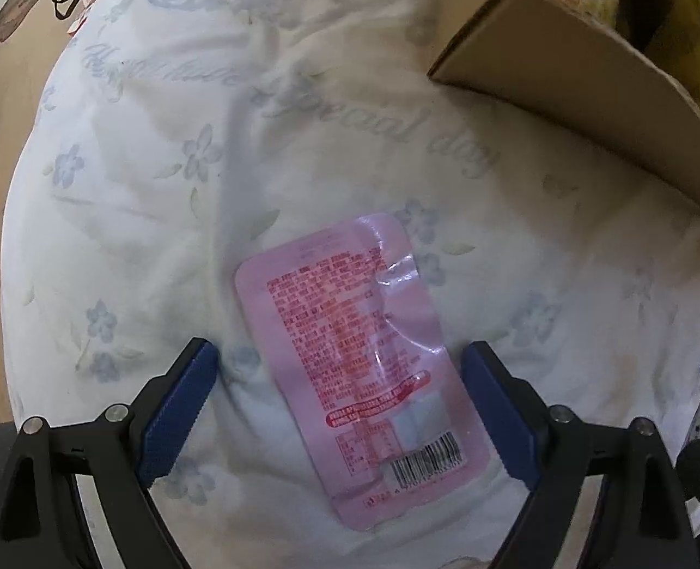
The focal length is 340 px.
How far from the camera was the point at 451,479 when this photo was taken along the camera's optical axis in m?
0.11

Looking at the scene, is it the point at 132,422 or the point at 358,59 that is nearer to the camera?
the point at 132,422

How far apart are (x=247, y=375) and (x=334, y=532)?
7.1cm

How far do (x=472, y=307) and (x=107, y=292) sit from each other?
0.14 m

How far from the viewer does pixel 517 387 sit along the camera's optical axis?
83 mm

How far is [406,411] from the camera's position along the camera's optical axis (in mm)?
107

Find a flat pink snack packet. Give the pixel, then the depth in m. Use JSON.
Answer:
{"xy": [358, 366], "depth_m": 0.108}

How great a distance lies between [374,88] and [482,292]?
8.6 centimetres

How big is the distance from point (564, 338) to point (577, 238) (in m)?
0.04

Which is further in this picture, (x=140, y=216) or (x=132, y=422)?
(x=140, y=216)

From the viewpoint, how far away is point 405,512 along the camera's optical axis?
0.342 feet

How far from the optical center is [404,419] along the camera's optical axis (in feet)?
0.35

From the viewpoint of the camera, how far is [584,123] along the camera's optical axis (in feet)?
0.32

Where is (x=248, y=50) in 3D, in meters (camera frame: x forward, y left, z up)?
(0.111, 0.042, 0.098)

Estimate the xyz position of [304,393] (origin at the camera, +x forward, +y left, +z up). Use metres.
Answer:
(0.106, 0.015, -0.036)

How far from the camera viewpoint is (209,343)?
102 millimetres

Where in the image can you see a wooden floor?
(8, 56)

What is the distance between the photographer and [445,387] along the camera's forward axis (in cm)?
10.9
